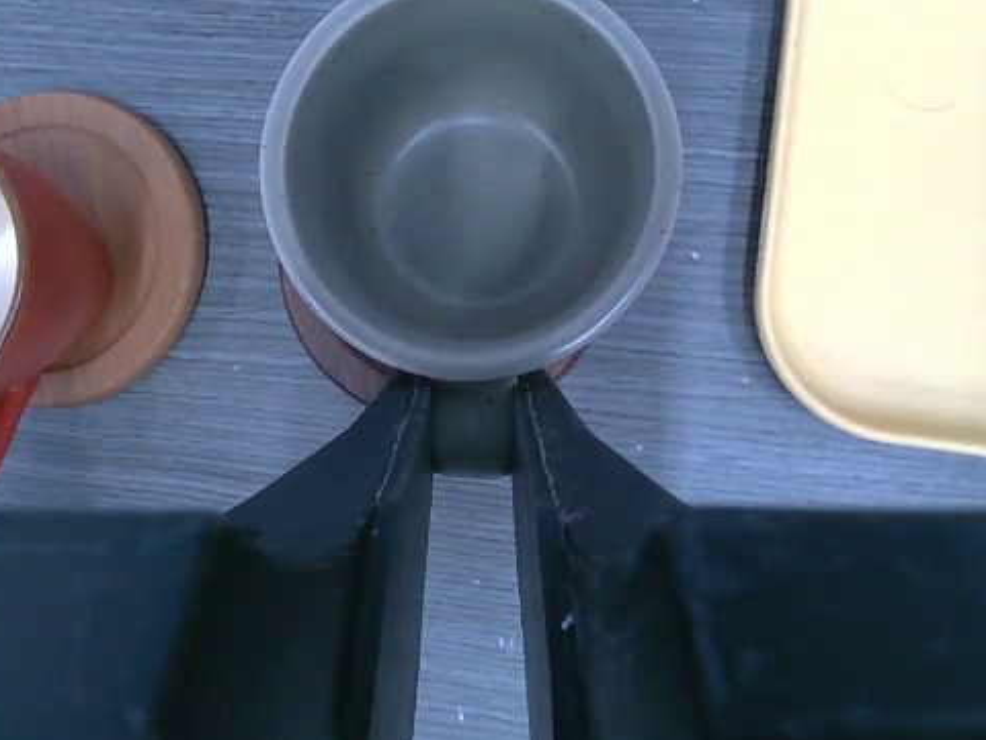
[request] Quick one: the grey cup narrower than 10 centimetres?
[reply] Yes
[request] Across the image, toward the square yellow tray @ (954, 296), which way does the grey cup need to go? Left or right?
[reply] right
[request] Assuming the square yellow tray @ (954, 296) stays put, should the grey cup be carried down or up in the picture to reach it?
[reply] down
